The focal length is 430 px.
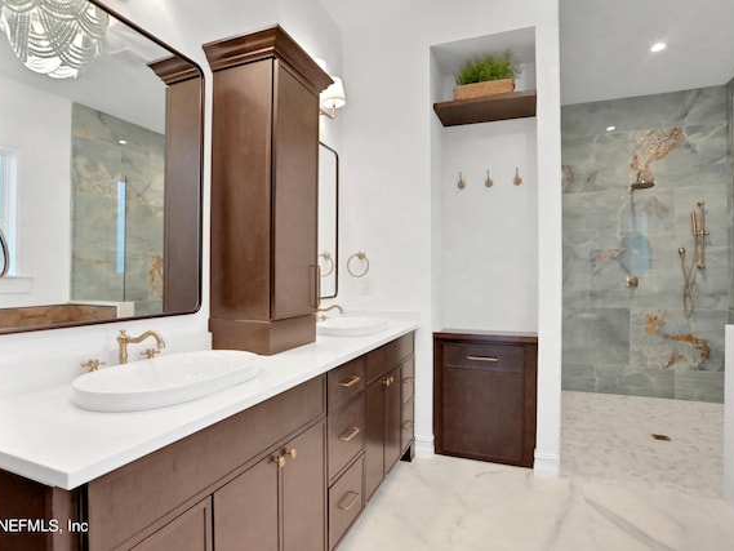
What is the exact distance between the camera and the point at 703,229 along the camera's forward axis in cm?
405

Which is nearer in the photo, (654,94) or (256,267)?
(256,267)

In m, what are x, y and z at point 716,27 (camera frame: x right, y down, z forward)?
(2.54, -1.80, 3.17)

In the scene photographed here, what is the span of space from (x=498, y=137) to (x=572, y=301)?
7.06 feet

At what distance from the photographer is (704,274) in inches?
160

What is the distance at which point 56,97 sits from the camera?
4.25 ft

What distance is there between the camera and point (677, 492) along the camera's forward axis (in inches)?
94.3

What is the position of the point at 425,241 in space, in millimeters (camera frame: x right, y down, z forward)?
(384, -223, 2860)

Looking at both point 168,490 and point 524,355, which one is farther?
point 524,355

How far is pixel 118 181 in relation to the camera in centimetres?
148

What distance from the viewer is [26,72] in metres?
1.22

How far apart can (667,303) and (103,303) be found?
15.3 ft

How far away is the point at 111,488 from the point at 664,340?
15.6 ft

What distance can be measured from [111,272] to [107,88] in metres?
0.64

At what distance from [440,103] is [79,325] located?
2.48 metres

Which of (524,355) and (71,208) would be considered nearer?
(71,208)

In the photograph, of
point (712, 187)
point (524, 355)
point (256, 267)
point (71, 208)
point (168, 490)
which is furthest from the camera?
point (712, 187)

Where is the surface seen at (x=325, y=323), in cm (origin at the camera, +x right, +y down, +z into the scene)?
(-25, 29, 258)

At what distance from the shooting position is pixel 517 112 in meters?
2.97

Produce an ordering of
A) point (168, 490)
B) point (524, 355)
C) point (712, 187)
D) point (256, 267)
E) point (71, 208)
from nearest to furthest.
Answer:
point (168, 490), point (71, 208), point (256, 267), point (524, 355), point (712, 187)

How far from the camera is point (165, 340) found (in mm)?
1625

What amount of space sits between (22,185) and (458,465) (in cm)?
261

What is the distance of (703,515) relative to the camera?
2.17 metres
